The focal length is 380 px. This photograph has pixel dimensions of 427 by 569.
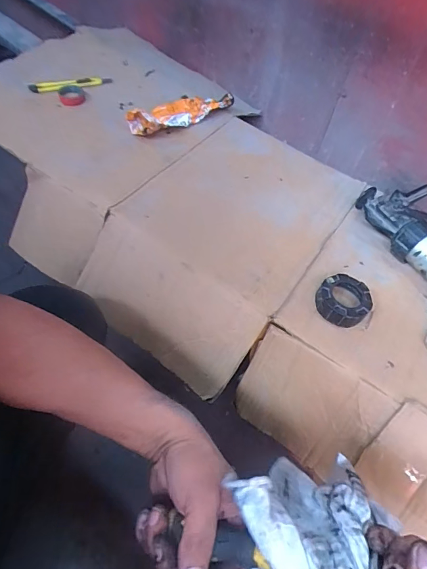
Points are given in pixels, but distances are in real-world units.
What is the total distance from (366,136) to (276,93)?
0.203m

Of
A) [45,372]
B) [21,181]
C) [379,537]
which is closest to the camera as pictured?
[379,537]

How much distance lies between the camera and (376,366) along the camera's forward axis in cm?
44.8

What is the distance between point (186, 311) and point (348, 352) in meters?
0.211

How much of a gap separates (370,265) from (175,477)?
396 millimetres

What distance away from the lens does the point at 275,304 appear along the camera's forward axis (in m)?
0.476

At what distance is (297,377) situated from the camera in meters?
0.472

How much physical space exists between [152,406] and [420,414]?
295mm

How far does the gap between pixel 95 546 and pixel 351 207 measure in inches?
26.87

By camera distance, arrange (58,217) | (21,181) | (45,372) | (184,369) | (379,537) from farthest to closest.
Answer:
(21,181), (58,217), (184,369), (45,372), (379,537)

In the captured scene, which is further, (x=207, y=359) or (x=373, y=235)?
(x=373, y=235)

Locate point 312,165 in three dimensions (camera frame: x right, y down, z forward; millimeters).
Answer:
(167, -201, 637)

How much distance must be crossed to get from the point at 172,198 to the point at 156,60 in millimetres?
345

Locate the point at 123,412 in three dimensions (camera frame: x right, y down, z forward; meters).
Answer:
(-0.082, 0.116, 0.340)

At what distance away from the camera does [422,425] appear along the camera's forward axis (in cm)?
41.4

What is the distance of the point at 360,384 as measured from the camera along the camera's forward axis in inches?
17.34

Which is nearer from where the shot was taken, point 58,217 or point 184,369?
point 184,369

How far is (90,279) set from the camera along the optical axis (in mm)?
545

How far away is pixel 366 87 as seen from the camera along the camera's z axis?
65.0 cm

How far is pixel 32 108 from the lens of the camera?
626mm

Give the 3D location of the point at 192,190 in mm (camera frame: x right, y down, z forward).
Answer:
(-33, -144, 574)

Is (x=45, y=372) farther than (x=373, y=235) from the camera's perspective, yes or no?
No

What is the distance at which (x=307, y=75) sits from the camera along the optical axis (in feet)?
2.321
